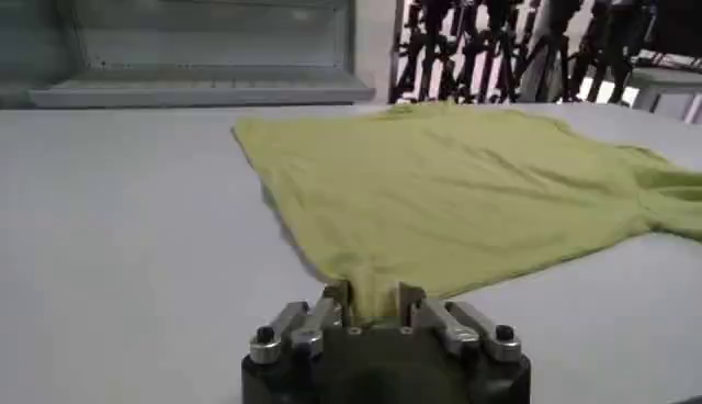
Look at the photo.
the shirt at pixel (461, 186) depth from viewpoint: 15.1 inches
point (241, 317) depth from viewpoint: 8.2 inches
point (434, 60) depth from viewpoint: 49.0 inches
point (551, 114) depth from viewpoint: 27.3 inches
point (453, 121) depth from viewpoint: 23.6 inches
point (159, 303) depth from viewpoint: 8.4 inches
